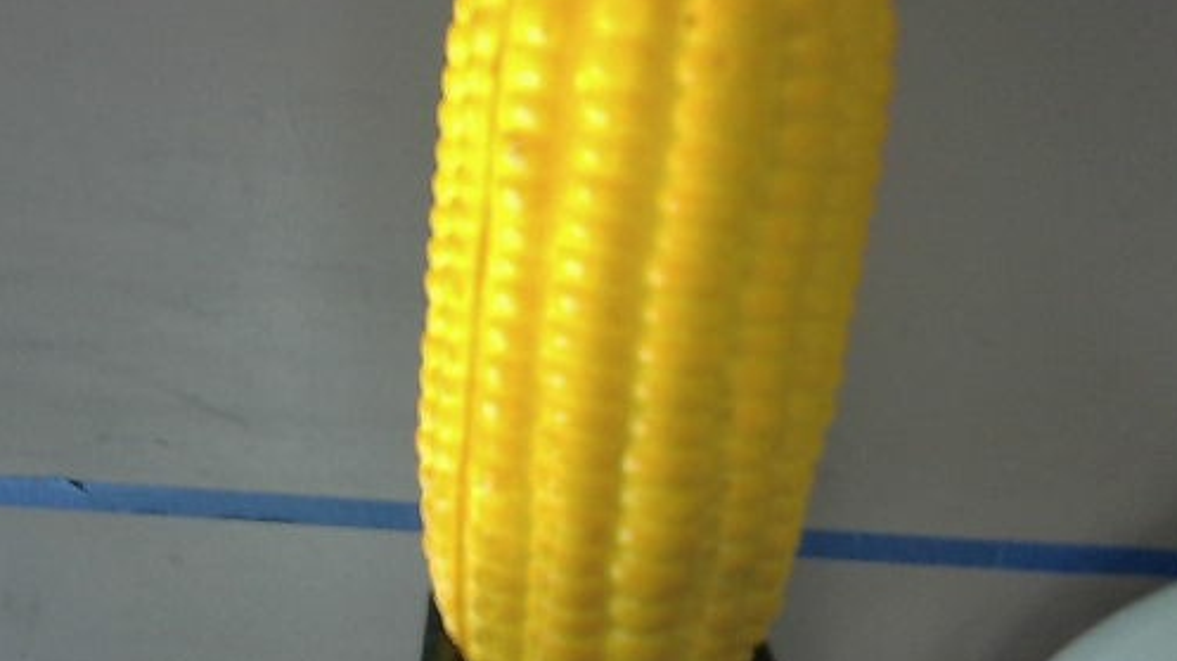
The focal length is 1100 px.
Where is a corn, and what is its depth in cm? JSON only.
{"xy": [666, 76], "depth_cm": 10.1}
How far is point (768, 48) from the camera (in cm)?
10.1
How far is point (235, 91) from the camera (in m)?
0.315
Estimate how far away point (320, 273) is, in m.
0.326
